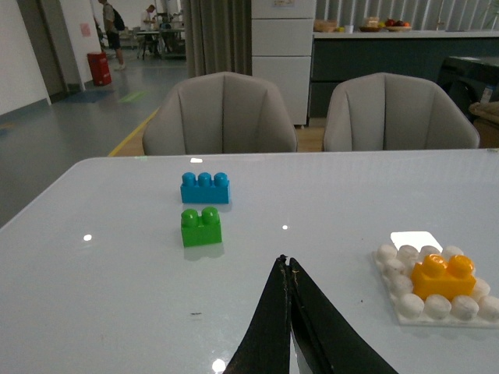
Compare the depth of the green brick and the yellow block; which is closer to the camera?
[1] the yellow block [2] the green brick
1

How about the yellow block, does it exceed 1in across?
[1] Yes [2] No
1

